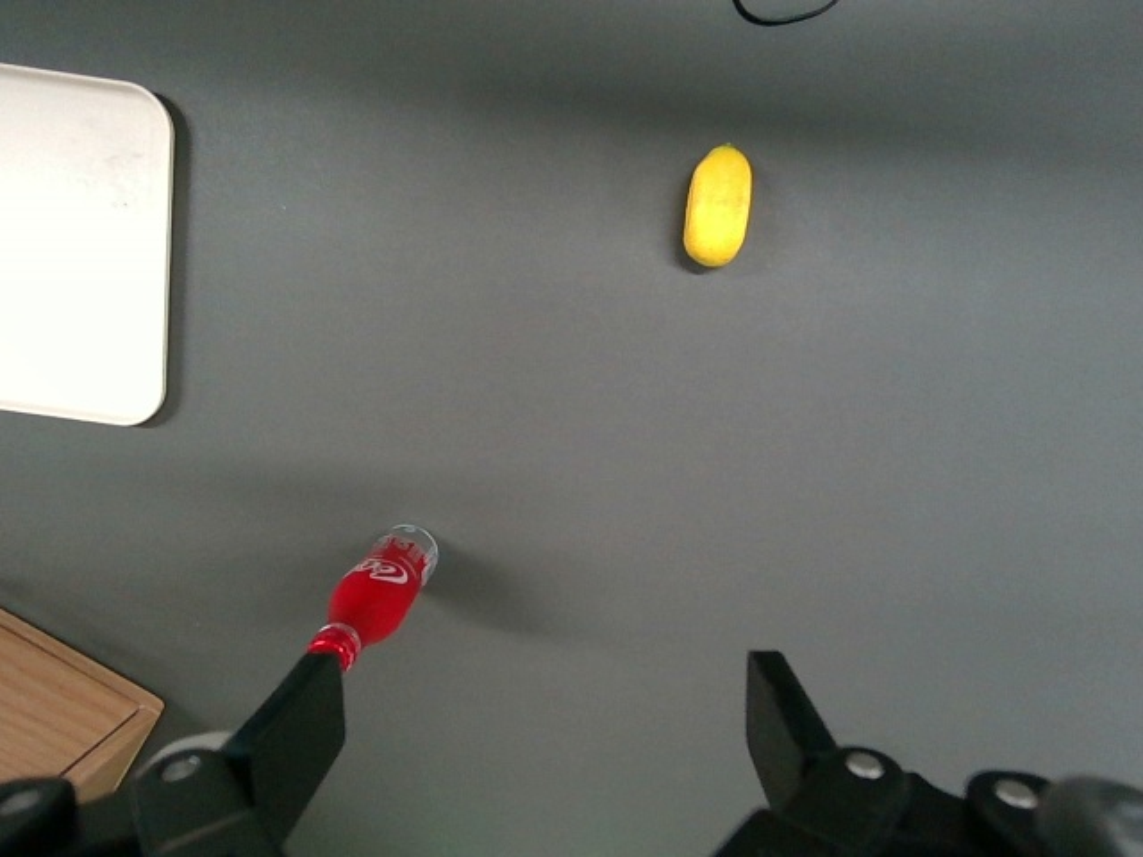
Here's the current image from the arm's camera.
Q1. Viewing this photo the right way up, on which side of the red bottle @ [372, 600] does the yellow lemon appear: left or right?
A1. right

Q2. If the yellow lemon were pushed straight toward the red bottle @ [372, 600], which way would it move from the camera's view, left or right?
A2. left

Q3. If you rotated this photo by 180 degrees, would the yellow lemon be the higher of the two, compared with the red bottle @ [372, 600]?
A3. no

